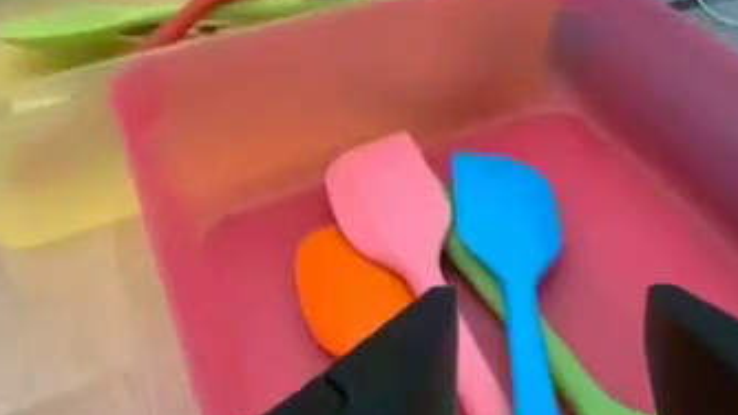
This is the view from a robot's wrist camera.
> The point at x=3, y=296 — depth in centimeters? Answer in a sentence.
The range from the camera to the point at x=3, y=296 is 26.1 cm.
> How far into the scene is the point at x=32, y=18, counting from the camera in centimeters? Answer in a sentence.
The point at x=32, y=18 is at a depth of 37.3 cm.
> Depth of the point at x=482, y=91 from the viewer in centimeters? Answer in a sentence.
The distance from the camera to the point at x=482, y=91 is 29.7 cm.
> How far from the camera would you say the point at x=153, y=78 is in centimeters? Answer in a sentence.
From where the picture was taken, the point at x=153, y=78 is about 23.5 cm away.
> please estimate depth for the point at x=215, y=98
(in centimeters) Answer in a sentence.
In camera coordinates, the point at x=215, y=98 has a depth of 24.7 cm.
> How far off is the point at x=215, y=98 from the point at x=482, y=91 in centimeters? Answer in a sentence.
The direct distance between the point at x=482, y=91 and the point at x=215, y=98 works out to 11.1 cm.
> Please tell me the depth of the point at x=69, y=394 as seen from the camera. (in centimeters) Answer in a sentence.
The point at x=69, y=394 lies at roughly 22.7 cm from the camera.
